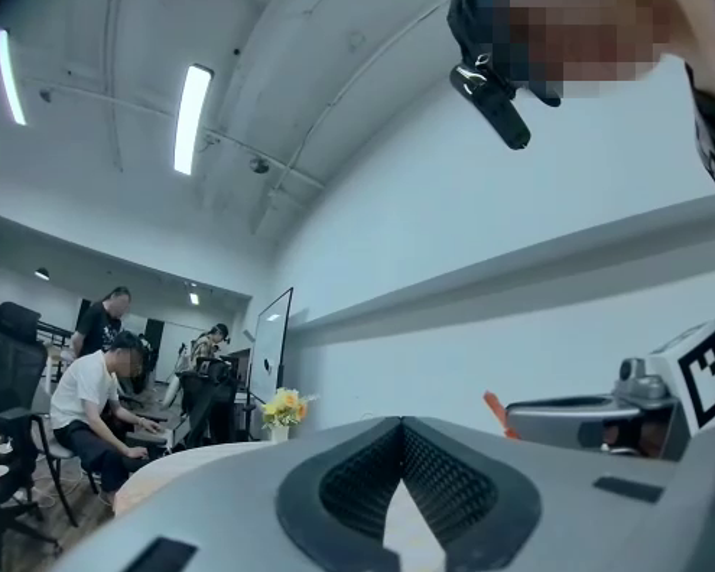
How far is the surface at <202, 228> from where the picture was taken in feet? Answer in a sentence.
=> Seen from the camera, the surface at <202, 228> lies at a depth of 10.0 ft.
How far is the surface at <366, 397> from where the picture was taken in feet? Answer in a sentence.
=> Seen from the camera, the surface at <366, 397> lies at a depth of 3.7 ft.
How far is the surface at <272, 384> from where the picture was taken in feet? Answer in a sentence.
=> Seen from the camera, the surface at <272, 384> lies at a depth of 4.8 ft.
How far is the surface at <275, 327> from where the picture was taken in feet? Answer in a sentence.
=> Seen from the camera, the surface at <275, 327> lies at a depth of 5.8 ft.
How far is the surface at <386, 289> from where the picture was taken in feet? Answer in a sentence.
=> Seen from the camera, the surface at <386, 289> lies at a depth of 3.3 ft.
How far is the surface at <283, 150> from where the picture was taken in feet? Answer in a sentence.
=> Seen from the camera, the surface at <283, 150> lies at a depth of 7.3 ft.
